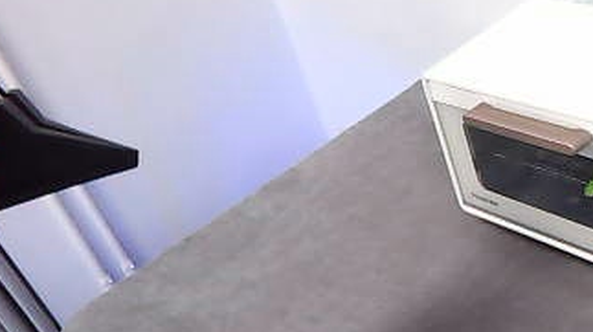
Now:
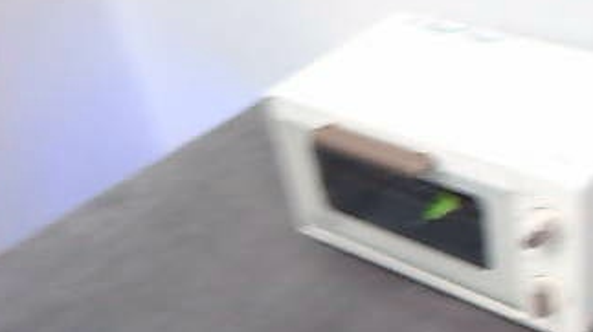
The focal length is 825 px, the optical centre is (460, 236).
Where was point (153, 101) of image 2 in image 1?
[318, 89]
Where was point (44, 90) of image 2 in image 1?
[222, 83]
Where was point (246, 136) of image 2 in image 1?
[406, 119]
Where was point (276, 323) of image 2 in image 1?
[438, 301]
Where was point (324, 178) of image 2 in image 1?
[480, 158]
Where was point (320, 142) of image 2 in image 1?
[475, 121]
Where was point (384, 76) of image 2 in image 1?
[540, 52]
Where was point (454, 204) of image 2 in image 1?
out of view
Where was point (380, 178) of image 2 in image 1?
[538, 156]
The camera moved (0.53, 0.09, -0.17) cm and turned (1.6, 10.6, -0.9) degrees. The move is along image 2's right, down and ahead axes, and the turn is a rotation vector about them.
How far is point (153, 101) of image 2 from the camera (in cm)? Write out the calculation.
Match in image 1: (318, 89)
Lens distortion: small
Without the rotation = (318, 89) rotated by (-1.6, -10.6, 0.9) degrees = (157, 102)
Shift in x = 157 - 153 = 4 px, too small to triangulate
Depth by eye ≈ 169.5 cm
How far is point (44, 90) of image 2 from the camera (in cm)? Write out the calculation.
Match in image 1: (222, 83)
Lens distortion: small
Without the rotation = (222, 83) rotated by (-1.6, -10.6, 0.9) degrees = (49, 91)
Shift in x = 49 - 44 = 5 px, too small to triangulate
Depth by eye ≈ 156.4 cm
